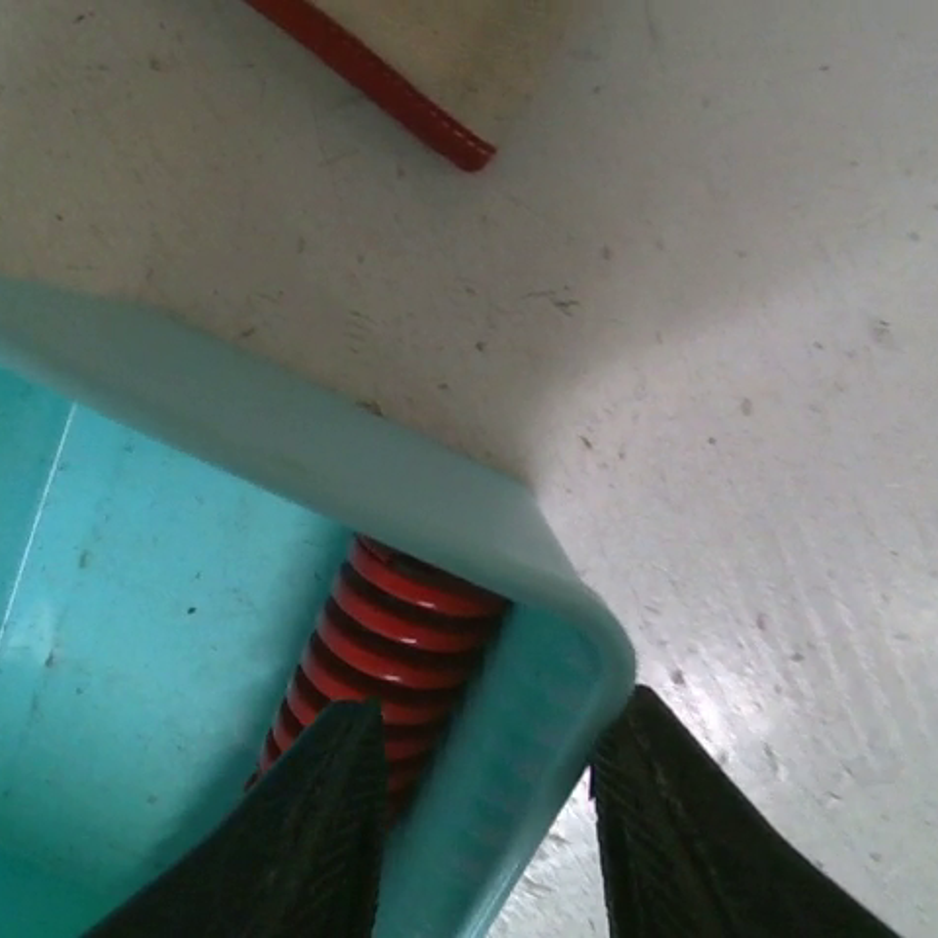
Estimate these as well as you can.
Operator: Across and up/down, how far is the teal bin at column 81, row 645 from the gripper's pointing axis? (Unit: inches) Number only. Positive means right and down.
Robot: (-3.2, 1.3)
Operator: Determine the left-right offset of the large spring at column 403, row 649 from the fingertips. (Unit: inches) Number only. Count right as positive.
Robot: -0.4
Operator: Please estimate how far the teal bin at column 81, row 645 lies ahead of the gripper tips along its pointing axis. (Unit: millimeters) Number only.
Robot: 52
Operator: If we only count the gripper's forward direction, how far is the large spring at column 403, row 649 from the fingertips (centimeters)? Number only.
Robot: 2.4
